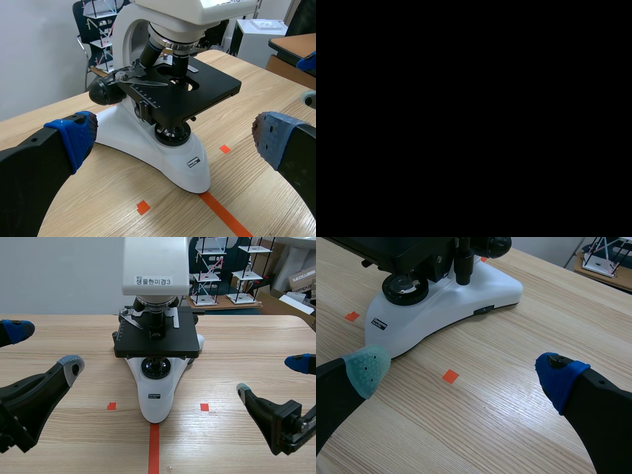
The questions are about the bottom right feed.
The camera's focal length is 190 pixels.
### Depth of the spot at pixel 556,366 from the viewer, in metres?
0.096 metres

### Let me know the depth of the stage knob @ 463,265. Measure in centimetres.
25.5 centimetres

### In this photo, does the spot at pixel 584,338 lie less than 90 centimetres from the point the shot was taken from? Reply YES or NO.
YES

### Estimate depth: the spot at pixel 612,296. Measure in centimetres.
43.2 centimetres

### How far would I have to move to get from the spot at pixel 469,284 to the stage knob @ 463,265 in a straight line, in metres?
0.075 metres

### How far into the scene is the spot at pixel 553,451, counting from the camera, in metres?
0.258 metres

